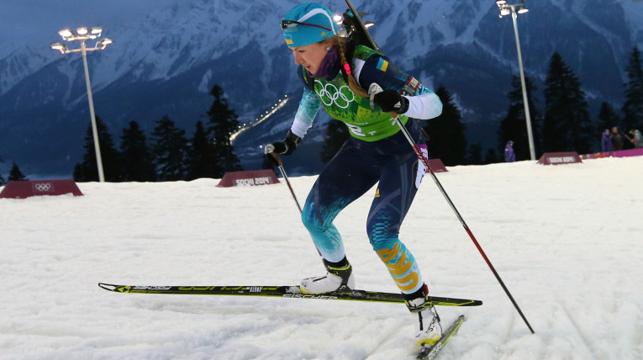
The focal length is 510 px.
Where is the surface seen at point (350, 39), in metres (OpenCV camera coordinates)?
(0.18, -0.87, 3.16)

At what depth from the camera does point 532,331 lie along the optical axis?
3.22 metres

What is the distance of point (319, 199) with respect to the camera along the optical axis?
11.6 ft

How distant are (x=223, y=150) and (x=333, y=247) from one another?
39027mm

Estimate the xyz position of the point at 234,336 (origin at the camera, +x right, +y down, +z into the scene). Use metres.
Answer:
(-0.59, 1.05, 3.42)

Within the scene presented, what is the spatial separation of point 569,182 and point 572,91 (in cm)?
4239

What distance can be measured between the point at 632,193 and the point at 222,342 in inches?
369

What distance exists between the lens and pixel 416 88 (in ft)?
10.0

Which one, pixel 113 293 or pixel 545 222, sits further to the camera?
pixel 545 222

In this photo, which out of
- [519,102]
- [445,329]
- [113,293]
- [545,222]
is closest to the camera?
[445,329]

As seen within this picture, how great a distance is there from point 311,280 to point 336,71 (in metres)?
1.59

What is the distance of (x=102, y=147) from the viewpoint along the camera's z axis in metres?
42.6

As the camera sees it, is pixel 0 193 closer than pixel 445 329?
No

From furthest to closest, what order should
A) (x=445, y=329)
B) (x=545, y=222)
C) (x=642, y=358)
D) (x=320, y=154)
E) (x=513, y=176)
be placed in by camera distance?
(x=320, y=154)
(x=513, y=176)
(x=545, y=222)
(x=445, y=329)
(x=642, y=358)

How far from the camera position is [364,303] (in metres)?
4.12

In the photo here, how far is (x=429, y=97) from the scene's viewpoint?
300 cm

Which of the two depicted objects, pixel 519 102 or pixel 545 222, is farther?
pixel 519 102

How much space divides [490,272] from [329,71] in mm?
2973

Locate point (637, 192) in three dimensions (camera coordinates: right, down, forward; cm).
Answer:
(621, 24, 1002)

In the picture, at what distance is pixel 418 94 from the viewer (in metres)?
3.03

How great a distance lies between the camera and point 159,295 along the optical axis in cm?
431

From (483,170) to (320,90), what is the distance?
13.8 meters

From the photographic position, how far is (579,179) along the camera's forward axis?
12.7 m
